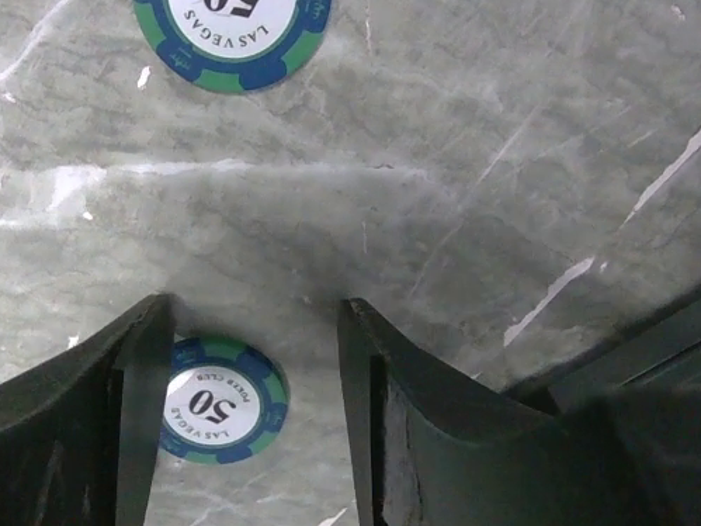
Operator: I'd like to know the distance between the spot at pixel <3, 162> and the round green-and-blue striped poker chip seen at <222, 400>. Measure in centimeters.
Robot: 8.1 cm
Operator: Say the depth of the round green-and-blue striped poker chip seen at <222, 400>. Measure in centimeters.
Robot: 16.3 cm
Operator: Please verify whether the lens is less than 9 cm from the spot at pixel <3, 162>. Reply YES or NO.
Robot: NO
Operator: Figure out the depth difference between the spot at pixel <37, 284> and the closer spot at pixel <77, 516>
Measure in centimeters.
Robot: 6.2 cm
Operator: Tell me the distance from the viewpoint to the spot at pixel <482, 148>. Measure in centimeters.
Robot: 14.0 cm
Operator: what depth is the spot at pixel <159, 342> at
Measure in centimeters.
Robot: 13.3 cm
Operator: Can you tell me which is farther away, the spot at pixel <113, 359> or the spot at pixel <290, 141>?
Robot: the spot at pixel <290, 141>
